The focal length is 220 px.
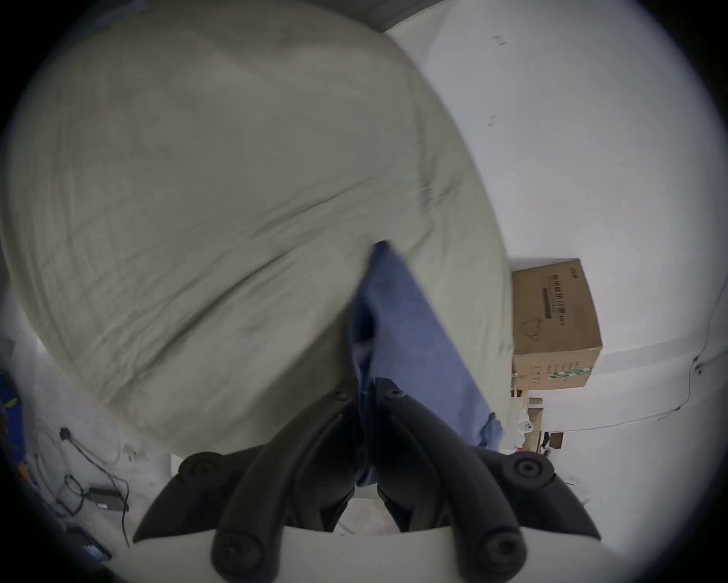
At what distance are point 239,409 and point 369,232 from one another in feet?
0.561

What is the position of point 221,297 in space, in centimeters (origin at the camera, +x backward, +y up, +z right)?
(-10.0, -0.3, -7.4)

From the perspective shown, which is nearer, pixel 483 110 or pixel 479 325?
pixel 479 325

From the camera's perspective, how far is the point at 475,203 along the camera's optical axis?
598 mm

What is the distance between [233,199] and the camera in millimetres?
108

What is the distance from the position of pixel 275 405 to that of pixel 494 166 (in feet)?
3.875

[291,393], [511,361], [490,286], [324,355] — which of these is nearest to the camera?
[291,393]

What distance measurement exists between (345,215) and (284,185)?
5.8cm

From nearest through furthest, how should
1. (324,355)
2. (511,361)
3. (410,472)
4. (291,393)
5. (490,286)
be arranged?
(410,472)
(291,393)
(324,355)
(490,286)
(511,361)

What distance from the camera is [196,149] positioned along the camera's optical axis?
8.8cm

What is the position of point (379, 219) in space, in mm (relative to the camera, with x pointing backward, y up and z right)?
(-213, 71, 15)

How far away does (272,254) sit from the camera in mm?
125

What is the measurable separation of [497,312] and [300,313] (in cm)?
68.4

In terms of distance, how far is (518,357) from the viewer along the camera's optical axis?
0.902m

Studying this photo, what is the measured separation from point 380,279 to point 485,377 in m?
0.459

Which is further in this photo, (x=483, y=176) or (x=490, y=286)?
(x=483, y=176)

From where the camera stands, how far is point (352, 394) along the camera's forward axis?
0.089 m

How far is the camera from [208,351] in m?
0.090

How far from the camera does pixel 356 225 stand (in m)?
0.186

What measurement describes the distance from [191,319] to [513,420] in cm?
122.0

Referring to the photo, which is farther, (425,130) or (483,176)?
(483,176)

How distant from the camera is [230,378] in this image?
97 millimetres

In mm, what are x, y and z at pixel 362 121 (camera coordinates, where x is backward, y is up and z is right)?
(-217, 204, -2)
